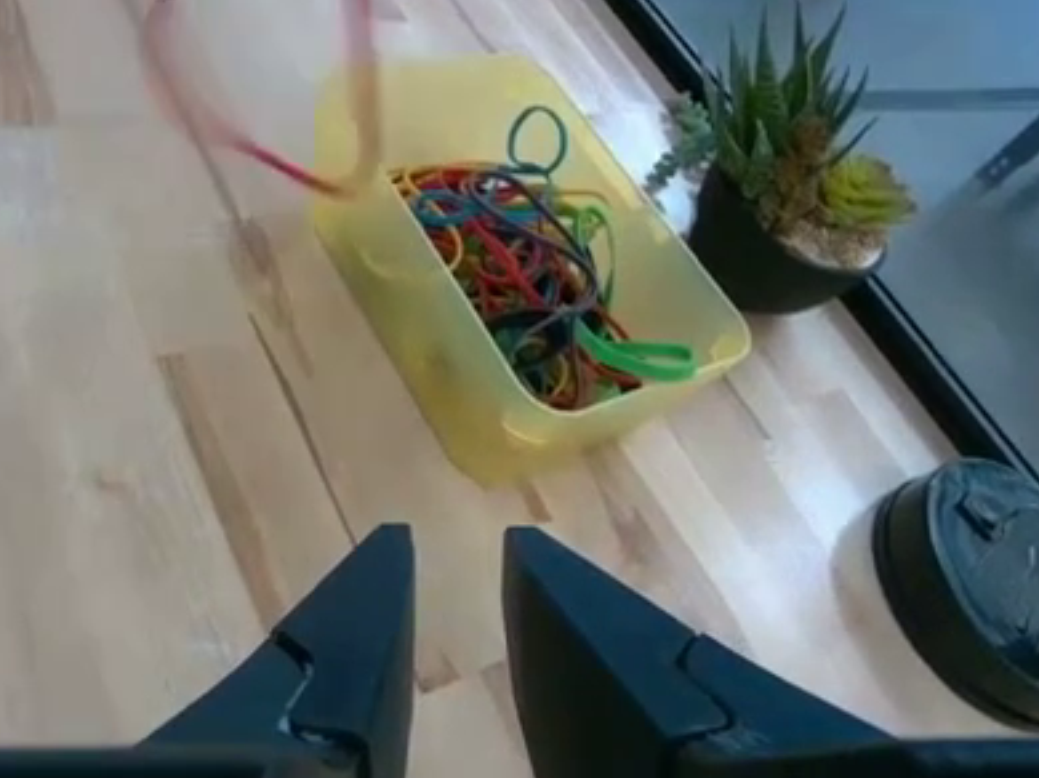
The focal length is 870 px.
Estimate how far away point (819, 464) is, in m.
0.433
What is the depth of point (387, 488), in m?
0.339
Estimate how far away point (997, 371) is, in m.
2.140
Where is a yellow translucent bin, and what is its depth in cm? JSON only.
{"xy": [456, 99], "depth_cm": 41.6}
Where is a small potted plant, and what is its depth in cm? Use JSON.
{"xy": [805, 201], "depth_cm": 41.6}
